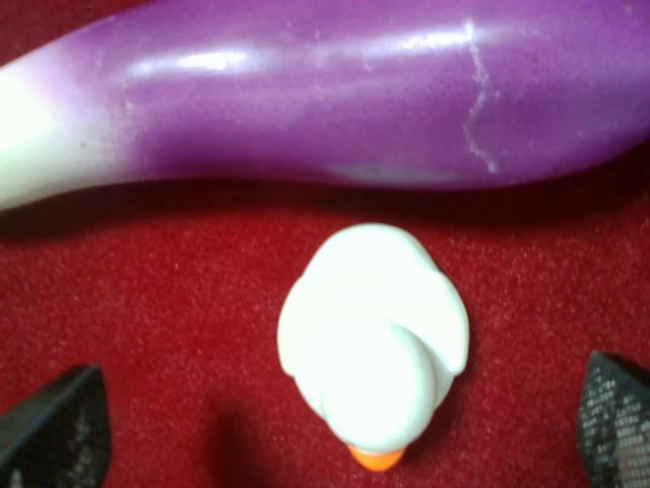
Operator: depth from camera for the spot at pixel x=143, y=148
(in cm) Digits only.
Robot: 13.3
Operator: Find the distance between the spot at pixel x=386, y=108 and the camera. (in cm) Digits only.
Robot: 12.0
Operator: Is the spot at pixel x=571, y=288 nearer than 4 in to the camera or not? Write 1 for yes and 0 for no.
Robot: 0
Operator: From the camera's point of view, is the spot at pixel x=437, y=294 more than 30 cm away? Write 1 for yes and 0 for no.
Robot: 0
